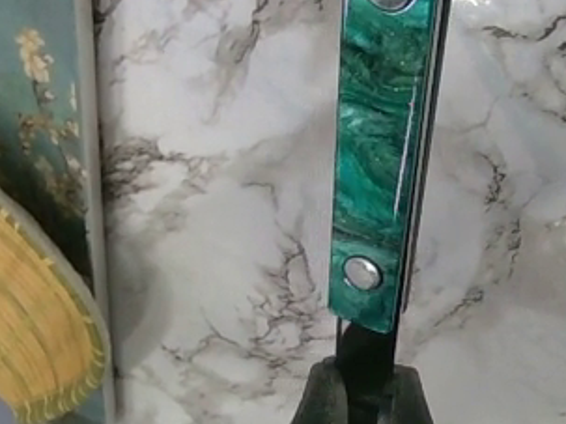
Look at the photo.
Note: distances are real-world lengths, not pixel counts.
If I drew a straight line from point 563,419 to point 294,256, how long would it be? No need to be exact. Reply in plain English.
~13 cm

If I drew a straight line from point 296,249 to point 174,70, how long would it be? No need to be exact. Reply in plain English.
~9 cm

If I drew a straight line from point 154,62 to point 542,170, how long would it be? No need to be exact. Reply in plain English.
~17 cm

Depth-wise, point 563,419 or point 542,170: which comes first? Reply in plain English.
Should be point 542,170.

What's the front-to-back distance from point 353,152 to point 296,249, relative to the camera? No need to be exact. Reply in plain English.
Something like 21 cm.

